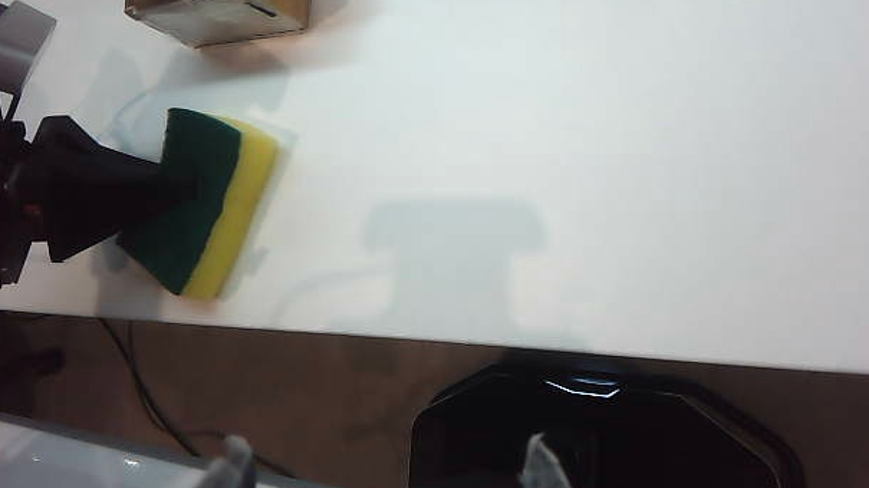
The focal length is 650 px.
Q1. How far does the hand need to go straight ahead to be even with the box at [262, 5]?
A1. Moving straight along its axis, the tool tip reaches the level of the box at [262, 5] after 297 millimeters.

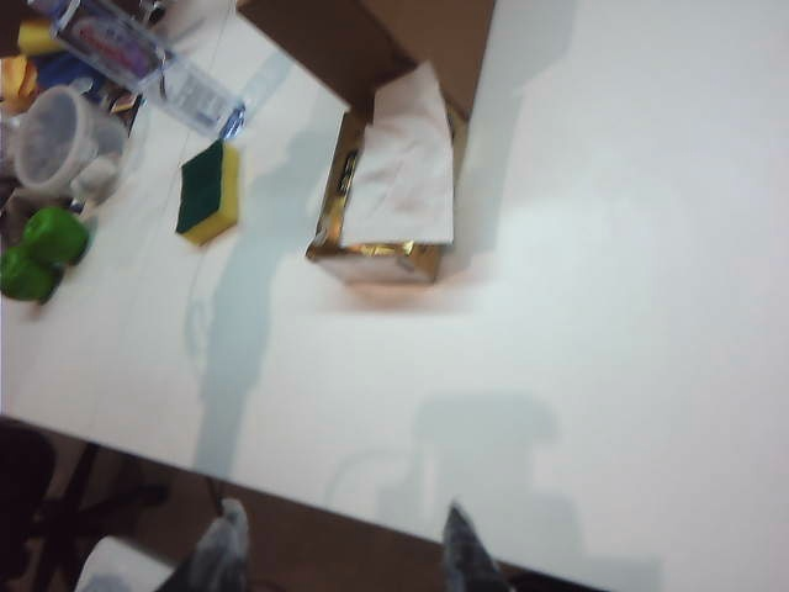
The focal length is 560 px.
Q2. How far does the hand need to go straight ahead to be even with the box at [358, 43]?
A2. Moving straight along its axis, the tool tip reaches the level of the box at [358, 43] after 375 millimeters.

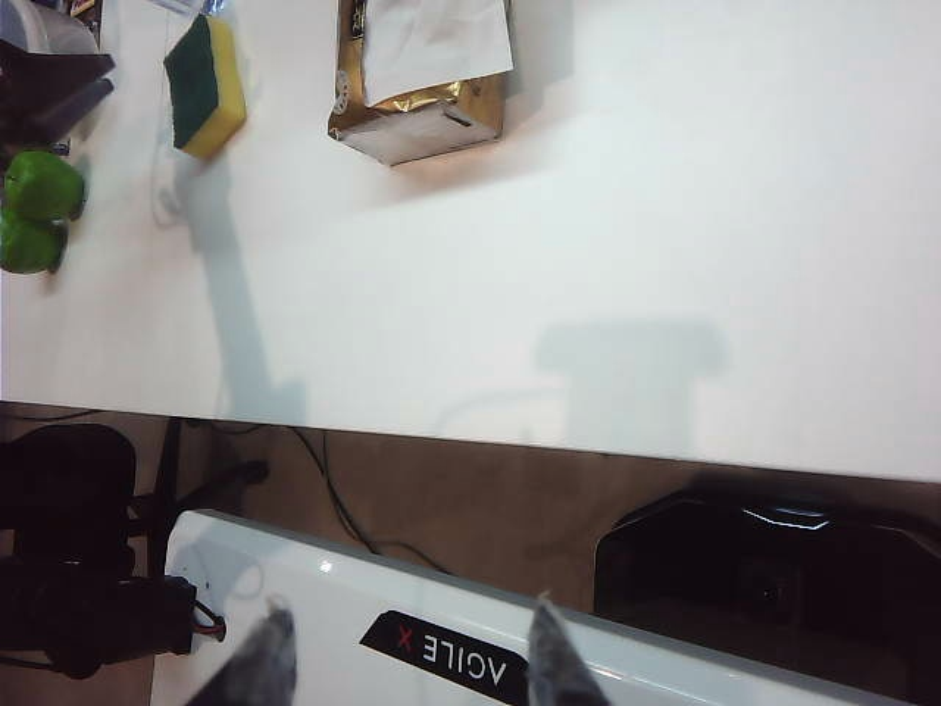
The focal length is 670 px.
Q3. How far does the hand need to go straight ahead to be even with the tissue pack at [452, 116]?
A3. Moving straight along its axis, the tool tip reaches the level of the tissue pack at [452, 116] after 316 millimeters.

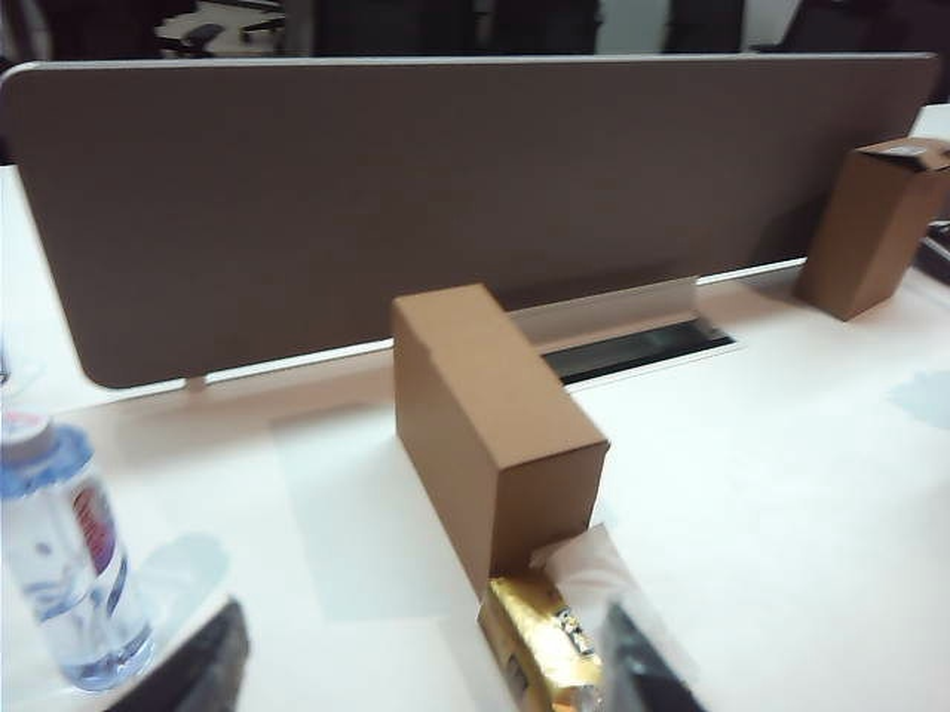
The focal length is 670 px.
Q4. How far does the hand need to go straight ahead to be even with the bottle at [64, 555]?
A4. Moving straight along its axis, the tool tip reaches the level of the bottle at [64, 555] after 228 millimeters.

